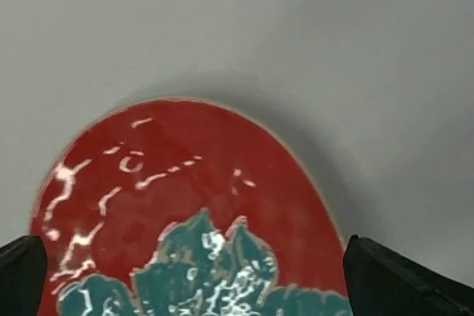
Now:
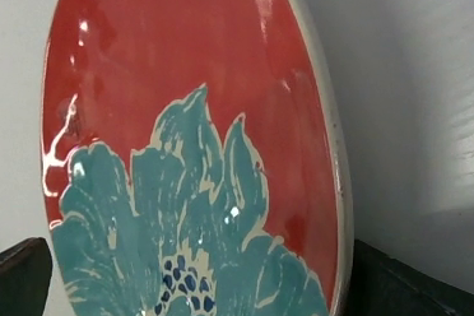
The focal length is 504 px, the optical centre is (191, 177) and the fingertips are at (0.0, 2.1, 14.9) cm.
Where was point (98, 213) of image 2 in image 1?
out of view
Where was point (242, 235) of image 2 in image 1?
[257, 297]
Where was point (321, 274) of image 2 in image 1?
[337, 287]
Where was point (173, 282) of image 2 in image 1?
out of view
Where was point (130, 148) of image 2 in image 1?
[131, 269]
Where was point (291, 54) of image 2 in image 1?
[283, 175]
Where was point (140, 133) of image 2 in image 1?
[142, 255]
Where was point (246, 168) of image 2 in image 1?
[253, 252]
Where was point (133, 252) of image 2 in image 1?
out of view
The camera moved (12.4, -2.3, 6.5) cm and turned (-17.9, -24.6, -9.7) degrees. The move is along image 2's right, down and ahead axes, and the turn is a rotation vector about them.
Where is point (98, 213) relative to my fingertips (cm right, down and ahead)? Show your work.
Same point in image 1: out of view, so can't triangulate
Depth by eye ~ 26.5 cm
Right of the camera = (x - centre x) * depth / focal length = (98 - 191) * 26.5 / 504 = -4.9 cm
Down from the camera = (y - centre y) * depth / focal length = (213 - 177) * 26.5 / 504 = 1.9 cm
Offset = (right, down, depth) - fingertips = (-4.9, 1.9, 26.5) - (0.0, 2.1, 14.9) = (-4.9, -0.2, 11.6) cm
Between the fingers? no
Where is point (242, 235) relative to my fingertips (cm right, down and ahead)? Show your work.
Same point in image 1: (257, 297)
Lens distortion: small
With the camera's turn undone = (257, 297) rotated by (17.9, 24.6, 9.7) degrees = (489, 172)
Shift in x = 489 - 242 = 247 px
Pixels from centre = 489 - 191 = 298 px
Depth = (focal length * move right - pixels from centre * move ahead) / shift = (504 * 12.4 - 298 * 6.5) / 247 = (6249.6 - 1937) / 247 = 4312.6 / 247 = 17.5 cm
Right of the camera = (x - centre x) * depth / focal length = (242 - 191) * 17.5 / 504 = 1.8 cm
Down from the camera = (y - centre y) * depth / focal length = (235 - 177) * 17.5 / 504 = 2.0 cm
Offset = (right, down, depth) - fingertips = (1.8, 2.0, 17.5) - (0.0, 2.1, 14.9) = (1.8, -0.1, 2.6) cm
Between the fingers? no
